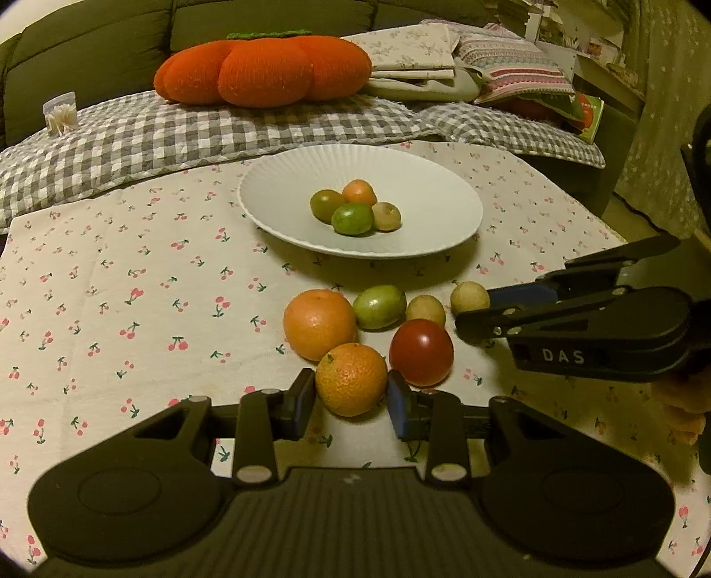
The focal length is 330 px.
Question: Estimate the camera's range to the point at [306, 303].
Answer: 17.9 centimeters

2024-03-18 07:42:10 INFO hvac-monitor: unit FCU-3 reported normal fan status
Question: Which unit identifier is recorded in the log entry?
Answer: The log entry records the unit FCU-3.

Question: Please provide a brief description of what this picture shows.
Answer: A black gripper holds an orange fruit over a table covered with a printed cloth, with other fruits and a white bowl nearby, while a second black gripper reaches in from the right.

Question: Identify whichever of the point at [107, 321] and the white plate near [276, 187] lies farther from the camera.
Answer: The white plate near [276, 187]

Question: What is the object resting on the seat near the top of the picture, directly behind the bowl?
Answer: It is an orange cushion shaped like a pumpkin.

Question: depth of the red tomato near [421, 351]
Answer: 16.9 centimeters

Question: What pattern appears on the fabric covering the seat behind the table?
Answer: The fabric has a checked pattern of dark and light squares.

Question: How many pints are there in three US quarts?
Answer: Six pints

